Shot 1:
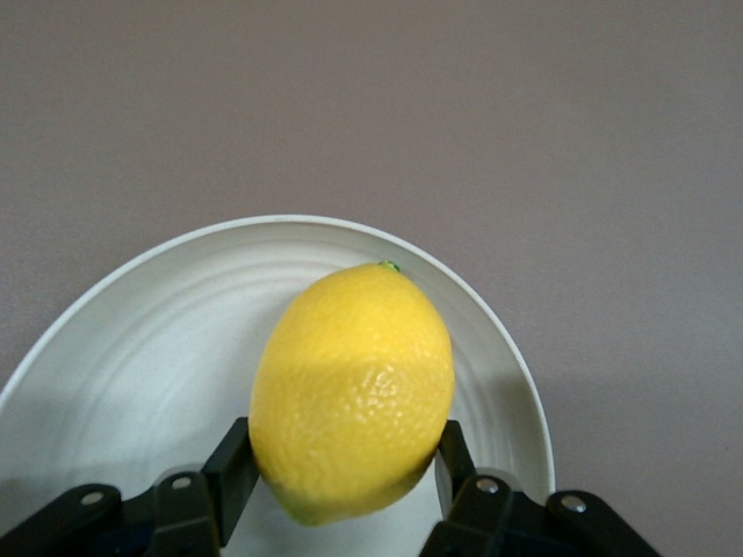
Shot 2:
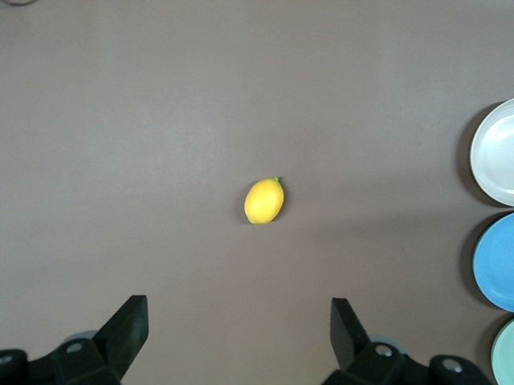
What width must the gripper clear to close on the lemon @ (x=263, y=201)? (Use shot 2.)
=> 70 mm.
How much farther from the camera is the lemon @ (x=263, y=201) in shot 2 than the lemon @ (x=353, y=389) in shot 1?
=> 421 mm.
